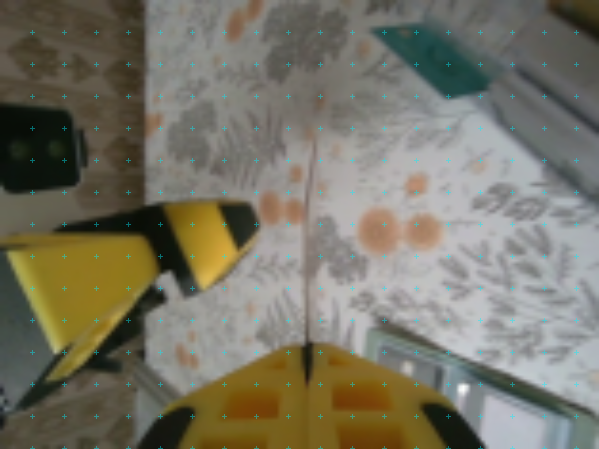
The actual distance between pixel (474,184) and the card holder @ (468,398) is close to 15 cm.
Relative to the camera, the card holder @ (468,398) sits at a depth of 25 cm.
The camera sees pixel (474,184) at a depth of 26 cm.
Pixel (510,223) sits 24 cm from the camera.
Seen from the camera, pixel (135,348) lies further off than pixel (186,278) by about 53 cm.
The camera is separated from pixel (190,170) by 55 cm.
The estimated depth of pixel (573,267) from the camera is 22 cm.
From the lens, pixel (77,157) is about 19 cm away.
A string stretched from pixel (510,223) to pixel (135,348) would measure 74 cm.
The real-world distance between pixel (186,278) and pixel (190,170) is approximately 36 cm.
